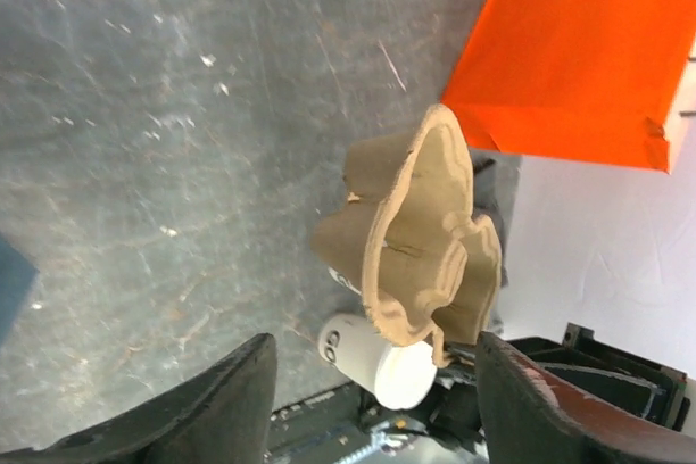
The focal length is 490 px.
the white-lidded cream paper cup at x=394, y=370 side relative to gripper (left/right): Right
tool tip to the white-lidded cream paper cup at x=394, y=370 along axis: 6.5 inches
